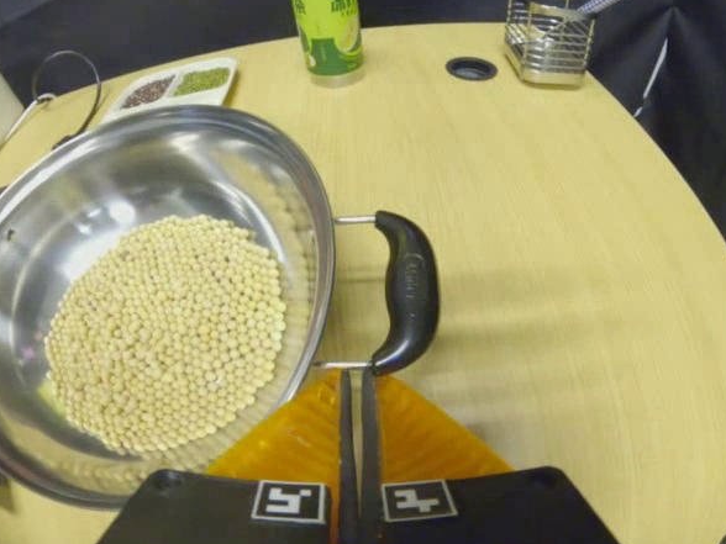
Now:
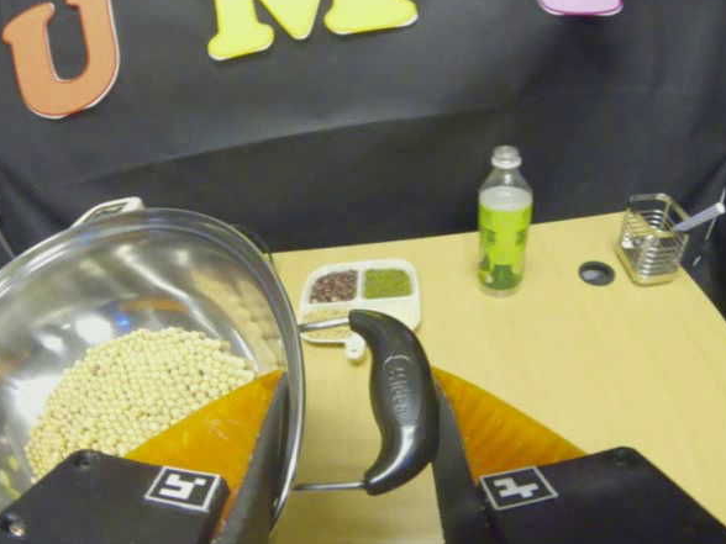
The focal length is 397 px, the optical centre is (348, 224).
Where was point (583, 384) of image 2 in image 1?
[425, 191]
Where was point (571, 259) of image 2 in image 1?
[438, 54]
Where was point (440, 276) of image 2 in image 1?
[262, 69]
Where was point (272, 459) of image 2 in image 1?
on the gripper
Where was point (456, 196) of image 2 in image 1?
hidden
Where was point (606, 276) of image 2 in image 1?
[485, 73]
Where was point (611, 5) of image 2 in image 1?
out of view
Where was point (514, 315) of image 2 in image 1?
[353, 109]
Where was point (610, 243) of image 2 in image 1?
[495, 43]
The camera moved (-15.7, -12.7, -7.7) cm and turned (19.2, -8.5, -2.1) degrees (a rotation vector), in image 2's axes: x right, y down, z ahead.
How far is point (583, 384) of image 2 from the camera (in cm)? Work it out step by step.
Match in image 1: (425, 191)
Lens distortion: too large to triangulate
Estimated depth ≈ 33.7 cm
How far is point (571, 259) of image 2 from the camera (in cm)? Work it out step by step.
Match in image 1: (438, 54)
Lens distortion: too large to triangulate
Estimated depth ≈ 52.2 cm
